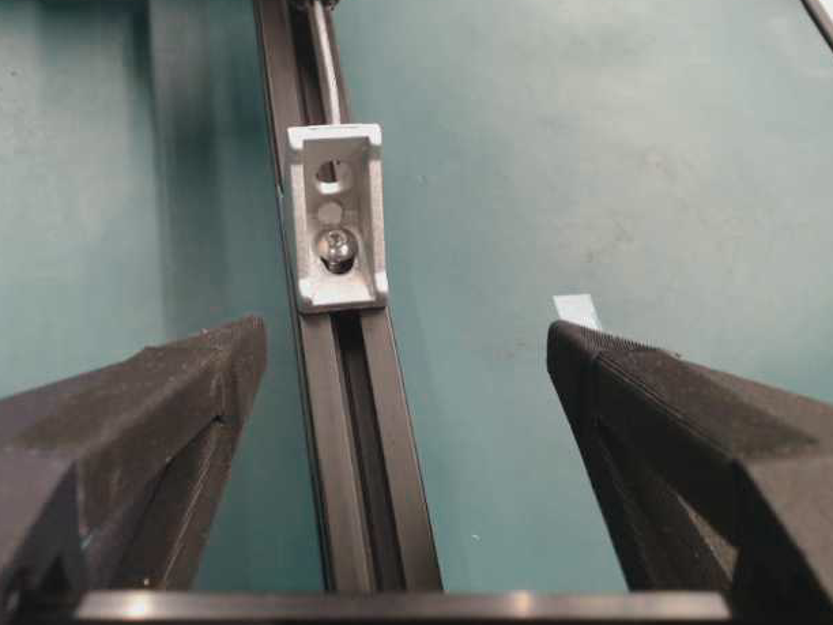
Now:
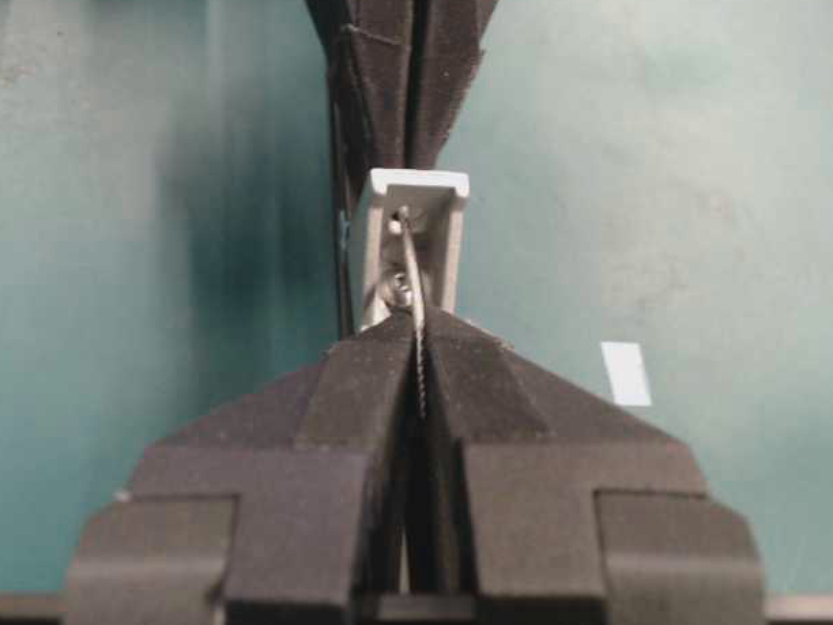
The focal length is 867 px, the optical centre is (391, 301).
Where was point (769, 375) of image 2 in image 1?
[722, 312]
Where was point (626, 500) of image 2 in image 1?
on the gripper
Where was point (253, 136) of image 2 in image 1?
[203, 144]
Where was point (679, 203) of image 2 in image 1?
[619, 163]
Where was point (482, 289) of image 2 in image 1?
[433, 260]
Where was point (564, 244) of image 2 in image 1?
[509, 212]
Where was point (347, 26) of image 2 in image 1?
moved
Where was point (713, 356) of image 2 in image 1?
[665, 299]
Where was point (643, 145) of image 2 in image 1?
[579, 114]
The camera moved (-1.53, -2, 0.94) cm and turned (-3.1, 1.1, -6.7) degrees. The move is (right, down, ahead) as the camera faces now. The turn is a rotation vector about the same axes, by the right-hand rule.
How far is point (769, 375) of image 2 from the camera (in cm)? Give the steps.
Match in image 1: (722, 312)
Lens distortion: small
Corrected for the turn = (722, 312) rotated by (3.1, -1.1, 6.7) degrees = (702, 303)
Parallax in y = 303 - 375 = -72 px
Pixels from centre = 303 - 301 = 2 px
Depth = (focal length * move down - pixels from centre * move ahead) / parallax = (867 * (-2) - 2 * 0.94) / (-72) = (-1734 - 1.88) / (-72) = -1735.88 / (-72) = 24.1 cm
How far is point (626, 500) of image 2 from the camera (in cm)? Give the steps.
Match in image 1: it moves with the camera, so can't triangulate
Depth by eye: about 6.3 cm
